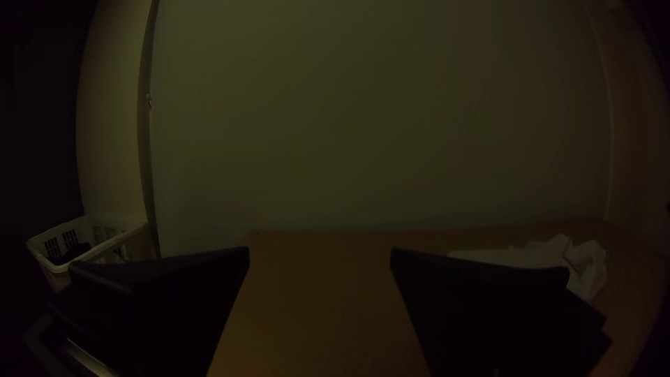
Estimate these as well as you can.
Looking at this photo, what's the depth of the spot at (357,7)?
approximately 46.0 cm

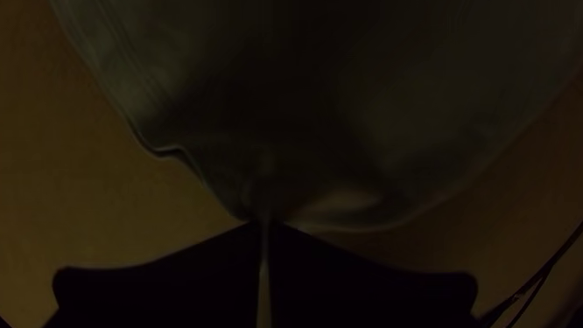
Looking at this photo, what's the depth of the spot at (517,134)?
approximately 14.0 cm

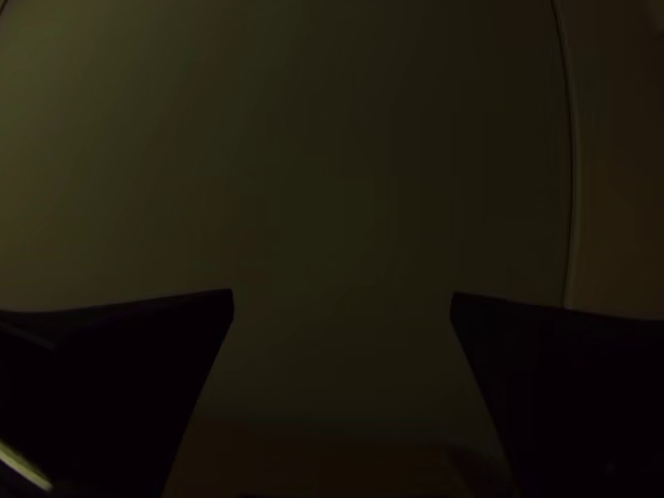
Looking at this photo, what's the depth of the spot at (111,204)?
approximately 59.5 cm

